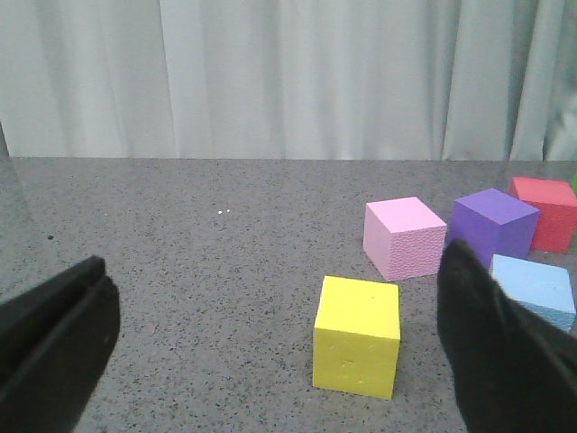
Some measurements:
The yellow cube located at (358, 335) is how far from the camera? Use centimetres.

31.2 cm or so.

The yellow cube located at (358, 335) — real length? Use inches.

Roughly 3.3 in at its longest.

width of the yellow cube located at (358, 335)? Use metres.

Around 0.059 m across.

